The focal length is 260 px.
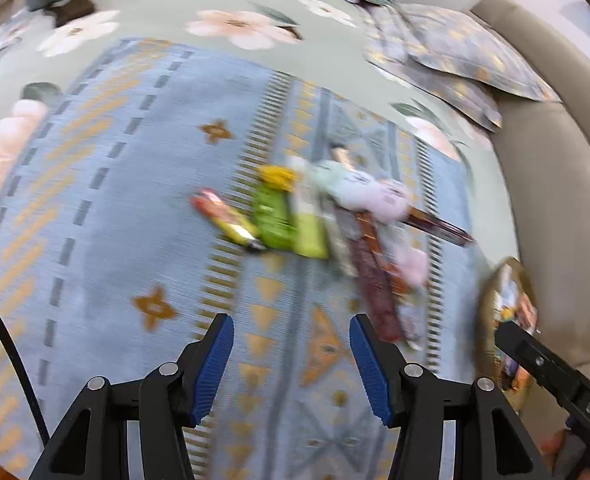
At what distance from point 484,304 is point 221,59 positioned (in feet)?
1.793

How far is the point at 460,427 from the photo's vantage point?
0.181ft

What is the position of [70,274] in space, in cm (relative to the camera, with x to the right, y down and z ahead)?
(-20.6, 2.9, 17.0)

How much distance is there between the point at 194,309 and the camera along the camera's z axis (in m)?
0.208

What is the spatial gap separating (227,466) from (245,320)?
146 mm

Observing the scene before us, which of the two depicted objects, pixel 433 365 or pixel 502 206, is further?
pixel 502 206

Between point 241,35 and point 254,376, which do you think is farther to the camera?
point 241,35

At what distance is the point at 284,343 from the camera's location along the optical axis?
0.227m

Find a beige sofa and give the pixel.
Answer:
(565, 174)

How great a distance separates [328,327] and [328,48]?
54.1cm

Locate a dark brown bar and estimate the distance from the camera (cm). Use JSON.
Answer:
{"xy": [378, 298], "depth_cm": 26.2}

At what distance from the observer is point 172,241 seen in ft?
0.722

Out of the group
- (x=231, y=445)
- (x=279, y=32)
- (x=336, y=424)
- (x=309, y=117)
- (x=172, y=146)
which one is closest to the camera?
(x=231, y=445)

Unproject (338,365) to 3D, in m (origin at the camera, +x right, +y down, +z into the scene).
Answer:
(0.044, 0.127, 0.238)

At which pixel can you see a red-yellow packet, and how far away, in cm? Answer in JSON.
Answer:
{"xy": [224, 219], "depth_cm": 23.8}

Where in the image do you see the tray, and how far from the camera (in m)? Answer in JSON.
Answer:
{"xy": [483, 309], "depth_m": 0.302}

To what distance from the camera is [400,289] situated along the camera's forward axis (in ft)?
0.874

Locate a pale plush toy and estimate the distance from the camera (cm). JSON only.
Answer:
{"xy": [370, 193], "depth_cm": 24.5}

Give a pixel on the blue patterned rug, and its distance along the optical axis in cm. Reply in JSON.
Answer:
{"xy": [94, 233], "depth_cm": 19.1}

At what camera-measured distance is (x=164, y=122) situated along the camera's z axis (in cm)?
25.4

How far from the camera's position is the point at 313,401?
217mm

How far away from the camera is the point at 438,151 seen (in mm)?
448

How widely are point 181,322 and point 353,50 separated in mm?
645
